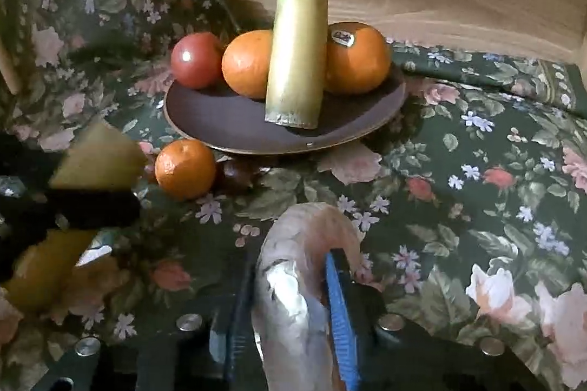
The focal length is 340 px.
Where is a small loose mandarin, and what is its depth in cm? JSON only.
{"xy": [185, 167], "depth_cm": 18.0}
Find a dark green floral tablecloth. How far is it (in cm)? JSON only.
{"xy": [539, 199], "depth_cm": 17.1}
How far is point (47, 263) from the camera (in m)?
0.117
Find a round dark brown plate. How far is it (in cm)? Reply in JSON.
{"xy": [215, 123], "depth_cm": 24.3}
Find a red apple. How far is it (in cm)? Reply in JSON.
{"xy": [197, 59], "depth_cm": 25.2}
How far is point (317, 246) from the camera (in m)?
0.122
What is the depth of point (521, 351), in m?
0.103
